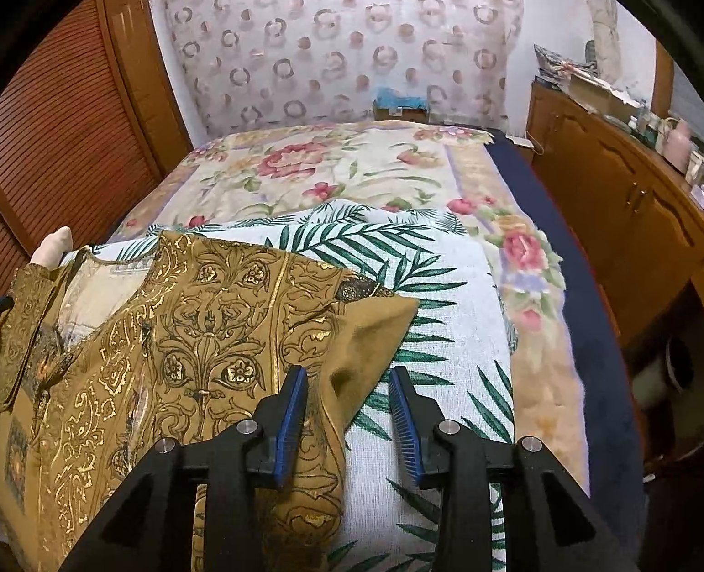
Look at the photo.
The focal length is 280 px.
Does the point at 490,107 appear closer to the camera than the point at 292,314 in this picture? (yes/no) no
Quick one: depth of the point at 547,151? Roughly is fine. From where the picture was taken, the point at 547,151 is about 1214 mm away.
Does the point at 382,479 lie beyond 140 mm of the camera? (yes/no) no
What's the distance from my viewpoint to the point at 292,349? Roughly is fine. From the lens, the point at 292,349 is about 145 mm away.
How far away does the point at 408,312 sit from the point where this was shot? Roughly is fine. The estimated depth of the point at 408,312 from the camera is 151 mm.
